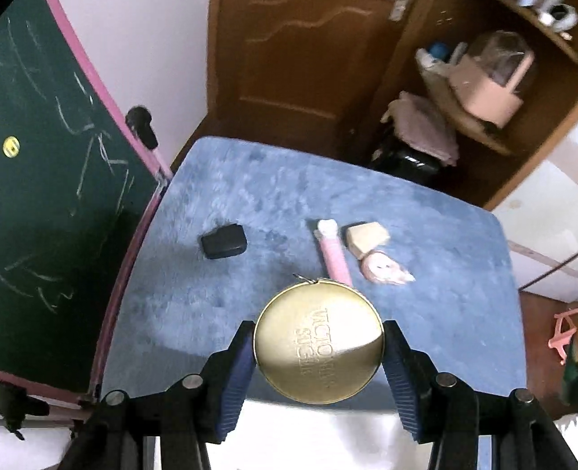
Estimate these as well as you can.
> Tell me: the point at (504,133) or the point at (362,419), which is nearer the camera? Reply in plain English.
The point at (362,419).
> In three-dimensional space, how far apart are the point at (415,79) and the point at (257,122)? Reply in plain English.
That's roughly 0.845 m.
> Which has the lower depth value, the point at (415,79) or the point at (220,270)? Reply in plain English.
I'd say the point at (220,270).
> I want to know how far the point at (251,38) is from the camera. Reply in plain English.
About 1.018 m from the camera.
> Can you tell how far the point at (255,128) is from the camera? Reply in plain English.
Approximately 1.471 m.
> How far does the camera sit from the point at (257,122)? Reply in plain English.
Looks like 1.432 m.
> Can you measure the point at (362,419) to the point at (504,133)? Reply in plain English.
I'd say 0.907 m.
